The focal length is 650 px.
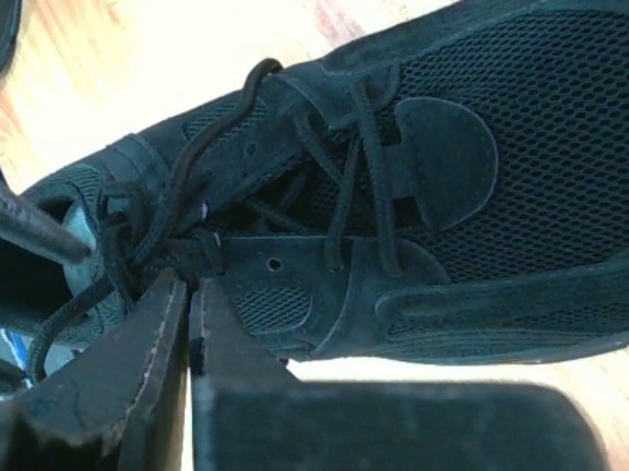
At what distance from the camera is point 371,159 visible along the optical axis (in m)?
0.15

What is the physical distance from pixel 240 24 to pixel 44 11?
0.17 m

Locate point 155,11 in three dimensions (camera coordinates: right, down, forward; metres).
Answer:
(-0.079, -0.112, 0.308)

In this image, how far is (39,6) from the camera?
377 millimetres

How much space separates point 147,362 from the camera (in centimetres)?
9.0

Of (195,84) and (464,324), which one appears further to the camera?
(195,84)

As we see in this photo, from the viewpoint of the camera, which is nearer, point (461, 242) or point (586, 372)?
point (461, 242)

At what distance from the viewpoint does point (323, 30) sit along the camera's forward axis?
0.25 m

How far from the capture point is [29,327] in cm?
22.9

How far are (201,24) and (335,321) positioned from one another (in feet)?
0.57

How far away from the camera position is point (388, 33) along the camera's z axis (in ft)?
0.54

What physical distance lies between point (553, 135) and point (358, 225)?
0.154 ft

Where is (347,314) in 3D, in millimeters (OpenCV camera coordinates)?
(8, 20, 171)

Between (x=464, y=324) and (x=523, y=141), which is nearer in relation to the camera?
(x=523, y=141)

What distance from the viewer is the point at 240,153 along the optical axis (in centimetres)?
16.9

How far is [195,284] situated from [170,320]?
2.9 centimetres

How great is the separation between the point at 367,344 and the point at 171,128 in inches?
3.34

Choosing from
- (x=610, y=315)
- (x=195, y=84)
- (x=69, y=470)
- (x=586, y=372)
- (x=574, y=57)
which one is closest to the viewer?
(x=69, y=470)

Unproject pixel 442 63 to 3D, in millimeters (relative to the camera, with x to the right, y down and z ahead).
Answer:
(28, -39, 151)

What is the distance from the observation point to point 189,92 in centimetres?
30.0

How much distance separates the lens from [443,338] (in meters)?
0.17

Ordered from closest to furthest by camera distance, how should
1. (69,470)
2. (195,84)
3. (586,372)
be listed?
(69,470) < (586,372) < (195,84)

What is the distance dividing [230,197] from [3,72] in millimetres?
332
